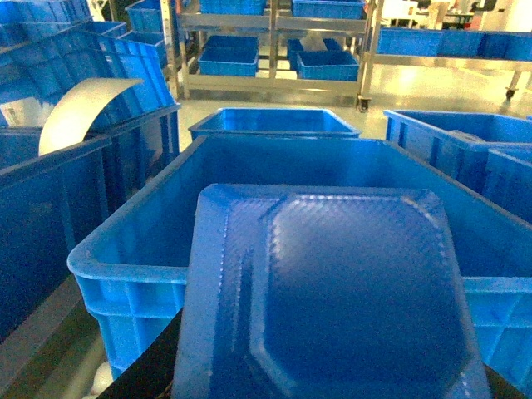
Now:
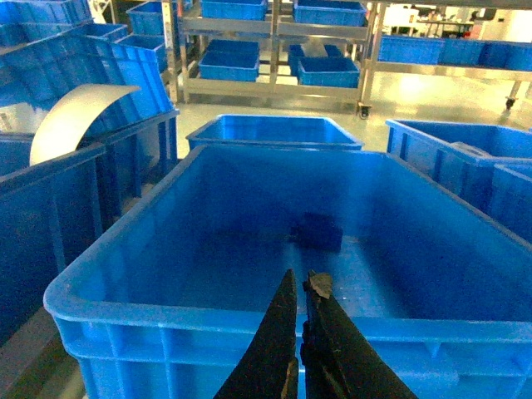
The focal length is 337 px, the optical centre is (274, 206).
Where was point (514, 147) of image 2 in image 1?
[511, 135]
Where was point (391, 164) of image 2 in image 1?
[387, 150]
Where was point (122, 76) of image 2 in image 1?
[125, 71]
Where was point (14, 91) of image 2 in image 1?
[21, 86]
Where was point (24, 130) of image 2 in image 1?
[32, 124]
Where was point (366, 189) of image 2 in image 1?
[364, 176]
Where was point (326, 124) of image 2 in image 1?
[325, 115]
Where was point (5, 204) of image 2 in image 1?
[20, 190]
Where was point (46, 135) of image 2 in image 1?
[54, 127]
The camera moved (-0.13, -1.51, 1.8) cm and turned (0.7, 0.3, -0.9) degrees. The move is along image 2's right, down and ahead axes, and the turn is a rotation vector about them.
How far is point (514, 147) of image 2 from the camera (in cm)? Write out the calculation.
Match in image 1: (511, 135)
Lens distortion: small
With the camera's turn undone = (511, 135) rotated by (-0.7, -0.3, 0.9) degrees = (509, 143)
Disparity in x = 509 - 514 = -5 px, too small to triangulate
Estimated depth ~ 91.4 cm
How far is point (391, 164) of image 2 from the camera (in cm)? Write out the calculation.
Match in image 1: (387, 150)
Lens distortion: small
With the camera's turn undone = (387, 150) rotated by (-0.7, -0.3, 0.9) degrees = (386, 156)
Disparity in y = 156 - 164 = -8 px, too small to triangulate
Estimated depth ~ 51.9 cm
